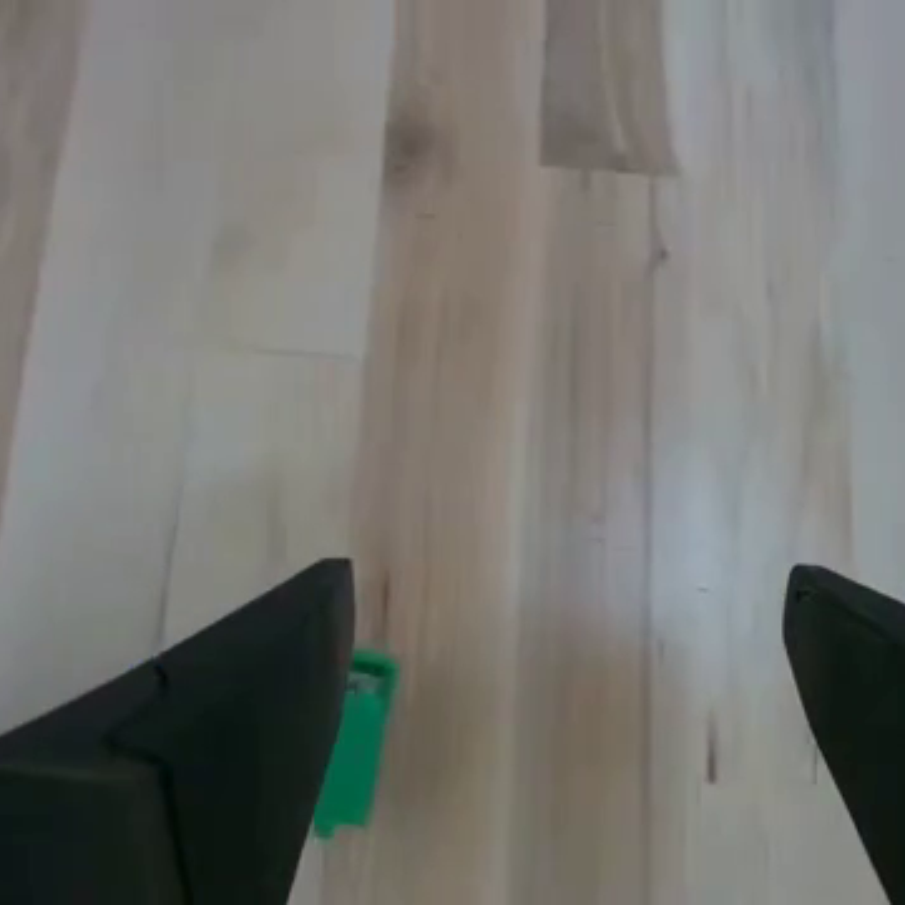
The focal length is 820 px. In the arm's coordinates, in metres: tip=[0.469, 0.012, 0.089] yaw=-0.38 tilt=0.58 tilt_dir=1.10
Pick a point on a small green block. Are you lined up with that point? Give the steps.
Small green block: pixel (370, 690)
Where the gripper would land: (516, 617)
Error right in the picture ≈ -0.034 m
Error up in the picture ≈ -0.017 m
Picture right, in the arm's axes = (cos(yaw), sin(yaw)) = (cos(-0.38), sin(-0.38)) = (0.929, -0.371)
Picture up, in the arm's axes = (-sin(yaw), cos(yaw)) = (0.371, 0.929)
Move = error right × picture right + error up × picture up = -0.034 × (0.929, -0.371) + (-0.017) × (0.371, 0.929) = (-0.038, -0.003) m
Goal = tip + move = (0.469, 0.012) + (-0.038, -0.003) = (0.431, 0.009) m
Length of the move = √((-0.038)² + (-0.003)²) = 0.038 m
Lined up (within 0.02 m)? 0.038 ≥ 0.02, so no
